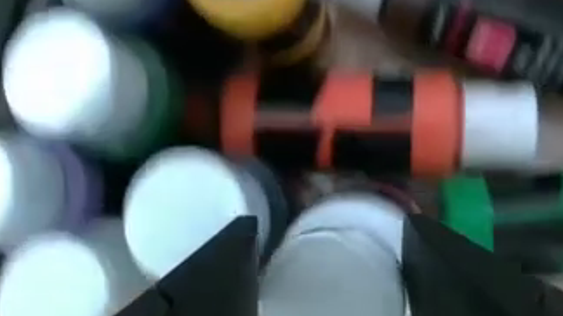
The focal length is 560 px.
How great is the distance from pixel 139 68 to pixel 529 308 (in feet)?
0.327

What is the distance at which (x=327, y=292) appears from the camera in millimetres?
97

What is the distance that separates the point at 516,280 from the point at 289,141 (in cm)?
8.6

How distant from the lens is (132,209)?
106 millimetres

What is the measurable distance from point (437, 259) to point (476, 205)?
2.68 inches

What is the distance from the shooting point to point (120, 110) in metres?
0.127

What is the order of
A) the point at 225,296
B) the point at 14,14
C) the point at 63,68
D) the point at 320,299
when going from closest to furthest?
the point at 225,296 → the point at 320,299 → the point at 63,68 → the point at 14,14

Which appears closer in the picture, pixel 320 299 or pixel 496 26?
pixel 320 299

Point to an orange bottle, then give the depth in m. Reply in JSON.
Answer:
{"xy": [367, 117], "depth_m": 0.153}

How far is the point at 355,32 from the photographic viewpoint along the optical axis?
200 mm

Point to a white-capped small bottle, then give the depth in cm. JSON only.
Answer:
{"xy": [327, 290], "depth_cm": 9.7}

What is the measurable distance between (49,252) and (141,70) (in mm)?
49

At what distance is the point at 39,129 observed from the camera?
117 millimetres

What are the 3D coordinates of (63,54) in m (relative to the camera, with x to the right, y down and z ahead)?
(-0.047, -0.022, 0.118)

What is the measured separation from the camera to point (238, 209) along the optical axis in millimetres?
104

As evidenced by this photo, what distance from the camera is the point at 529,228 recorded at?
0.147 m

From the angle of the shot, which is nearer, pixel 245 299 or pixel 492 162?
pixel 245 299

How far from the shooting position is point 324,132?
6.07 inches

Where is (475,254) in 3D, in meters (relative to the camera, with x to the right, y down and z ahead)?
(0.029, 0.015, 0.086)
